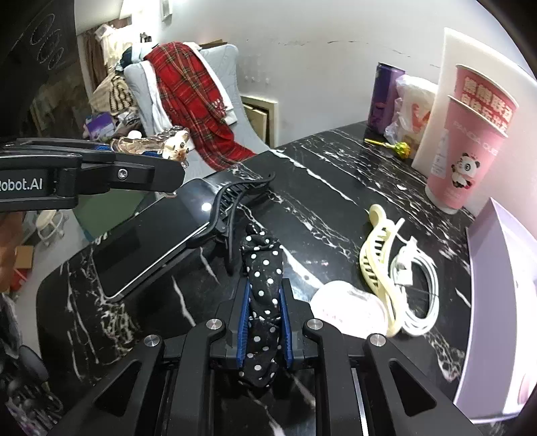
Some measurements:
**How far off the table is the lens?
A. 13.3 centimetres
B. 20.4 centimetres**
A. 13.3 centimetres

